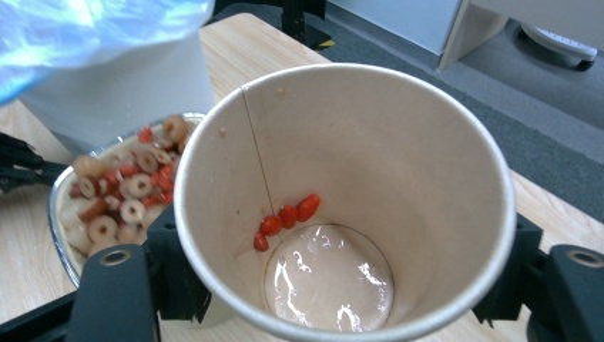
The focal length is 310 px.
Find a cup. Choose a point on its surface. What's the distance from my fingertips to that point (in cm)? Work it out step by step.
Where the fingertips would meet: pixel (325, 188), depth: about 11.2 cm
Cup: pixel (398, 164), depth: about 11.0 cm
Ahead = object depth - fingertip depth = 11.0 - 11.2 = -0.2 cm
Right of the fingertips: about 2.5 cm
Down from the fingertips: about -0.9 cm
Total distance = sqrt(ahead^2 + right^2 + down^2) = sqrt((-0.2)^2 + 2.5^2 + (-0.9)^2) = 2.7 cm
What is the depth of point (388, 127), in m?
0.101
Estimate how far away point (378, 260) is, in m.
0.146
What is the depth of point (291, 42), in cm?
58.6
